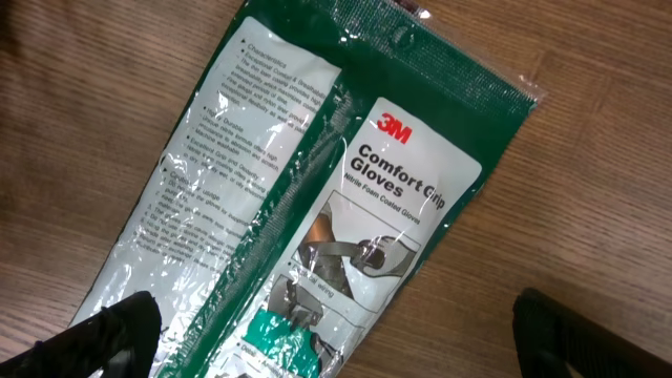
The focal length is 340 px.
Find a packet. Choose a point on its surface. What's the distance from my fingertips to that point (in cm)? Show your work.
Where the fingertips would meet: at (333, 310), depth ≈ 9.5 cm
Packet: at (347, 127), depth ≈ 15.4 cm
Ahead = object depth - fingertip depth = 15.4 - 9.5 = 5.9 cm
Right of the fingertips ≈ 0.6 cm
Down from the fingertips ≈ -6.2 cm
Total distance = √(ahead² + right² + down²) = √(5.9² + 0.6² + (-6.2)²) = 8.6 cm
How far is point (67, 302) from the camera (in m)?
0.177
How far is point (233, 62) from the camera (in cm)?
15.3
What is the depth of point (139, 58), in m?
0.165
